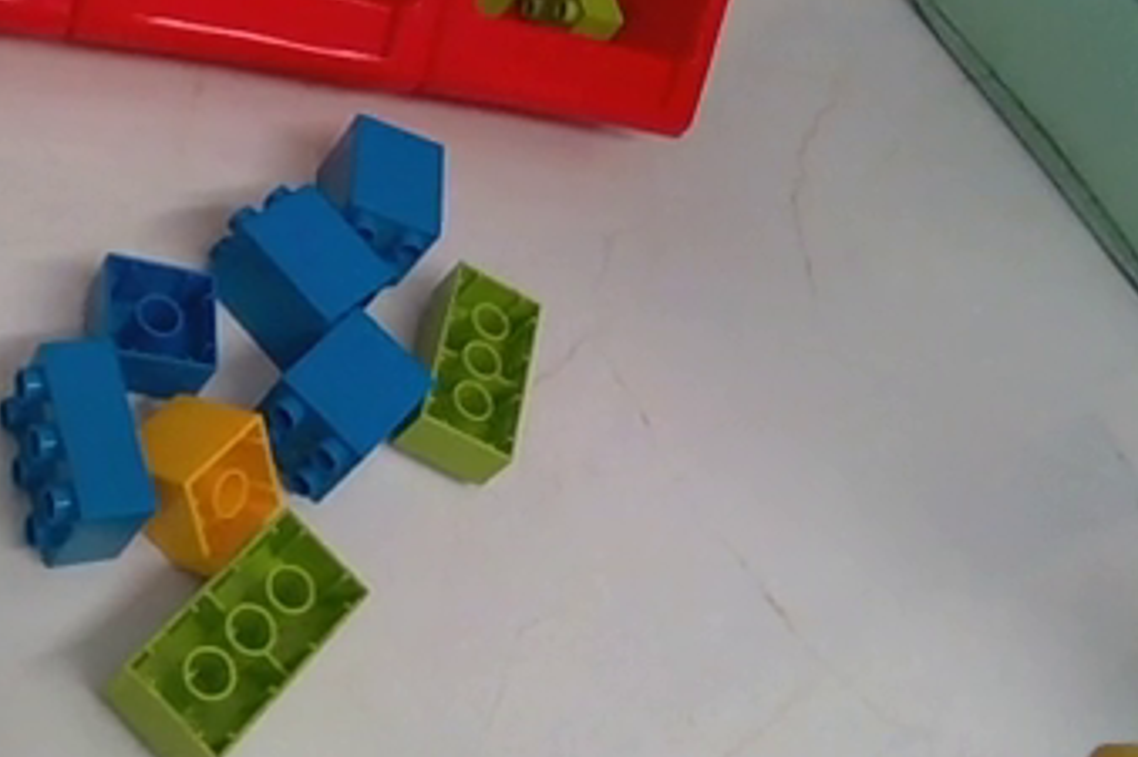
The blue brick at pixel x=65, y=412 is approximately 0.03 m in width.
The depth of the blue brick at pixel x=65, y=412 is 0.32 m.
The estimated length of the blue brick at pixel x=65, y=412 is 0.05 m.
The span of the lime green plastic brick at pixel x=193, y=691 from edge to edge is 0.03 m.
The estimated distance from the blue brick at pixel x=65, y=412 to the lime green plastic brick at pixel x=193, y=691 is 0.07 m.
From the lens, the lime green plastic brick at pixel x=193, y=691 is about 0.31 m away.
